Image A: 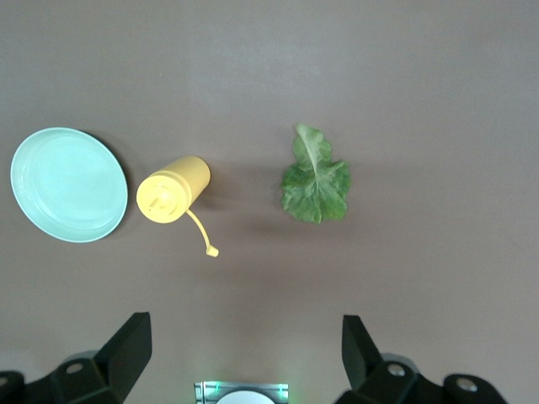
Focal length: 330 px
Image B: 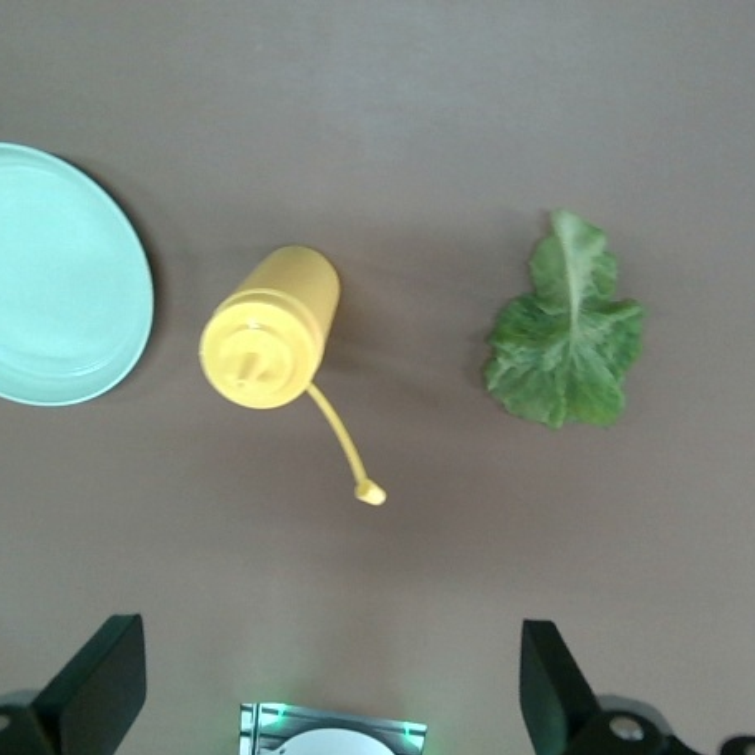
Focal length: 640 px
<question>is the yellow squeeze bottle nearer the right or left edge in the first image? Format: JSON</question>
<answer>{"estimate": "left"}</answer>
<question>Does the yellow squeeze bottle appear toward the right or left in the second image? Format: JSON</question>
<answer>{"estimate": "left"}</answer>
